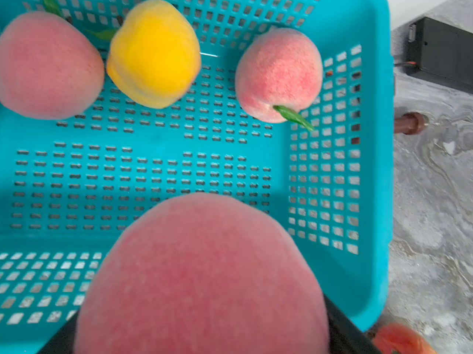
(1) I need the actual distance from the teal basket seen at <377, 169> to the blushed peach seen at <279, 74>, not the on-screen one. Give it in millimetres.
Solution: 103 mm
(2) Could you tell me the width of the blushed peach seen at <279, 74> in millimetres?
Solution: 74 mm
(3) At what distance from the camera does the yellow-orange peach seen at <155, 53> appear in millimetres?
Solution: 180 mm
